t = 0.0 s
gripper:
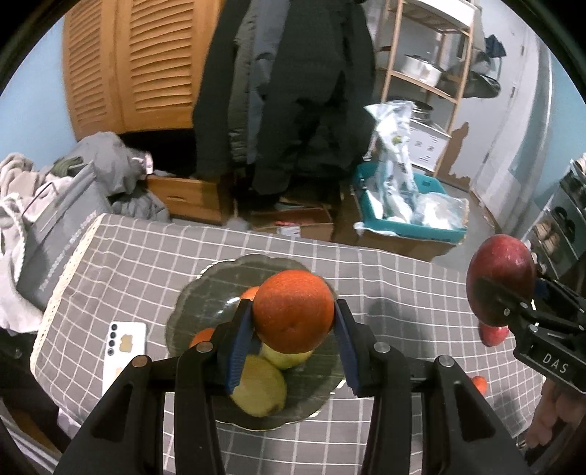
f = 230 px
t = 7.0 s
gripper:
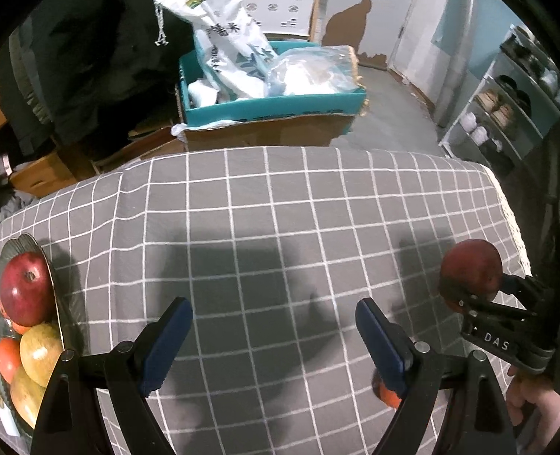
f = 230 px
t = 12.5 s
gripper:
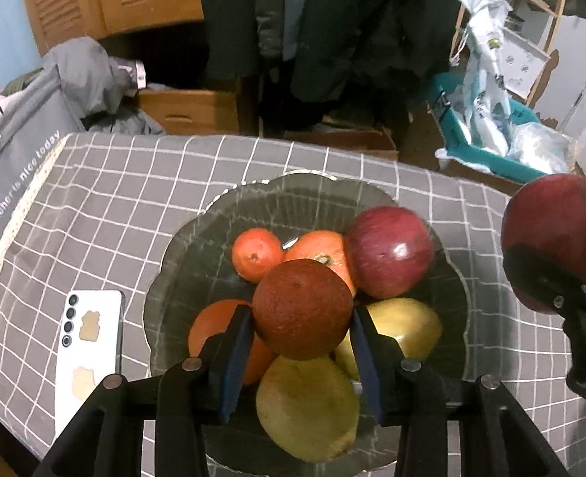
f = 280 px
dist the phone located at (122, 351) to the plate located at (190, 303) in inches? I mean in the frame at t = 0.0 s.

5.5 inches

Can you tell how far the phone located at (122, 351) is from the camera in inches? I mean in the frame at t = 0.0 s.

9.3 inches

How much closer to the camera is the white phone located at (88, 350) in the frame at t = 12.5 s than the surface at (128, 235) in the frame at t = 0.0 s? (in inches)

6.9 inches

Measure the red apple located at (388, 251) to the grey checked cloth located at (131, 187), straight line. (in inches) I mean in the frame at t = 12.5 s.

11.1 inches

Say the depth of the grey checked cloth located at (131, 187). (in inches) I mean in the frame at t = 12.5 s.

11.0 inches

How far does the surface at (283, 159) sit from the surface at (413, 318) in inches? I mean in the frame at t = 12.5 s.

8.1 inches

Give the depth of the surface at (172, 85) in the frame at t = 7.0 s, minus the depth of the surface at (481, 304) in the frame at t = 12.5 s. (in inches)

7.1 inches

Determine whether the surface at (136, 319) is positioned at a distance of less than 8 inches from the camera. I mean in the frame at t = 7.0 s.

yep

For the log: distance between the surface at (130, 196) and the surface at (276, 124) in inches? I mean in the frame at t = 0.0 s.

23.5 inches

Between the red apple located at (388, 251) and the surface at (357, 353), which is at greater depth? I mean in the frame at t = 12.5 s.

the red apple located at (388, 251)

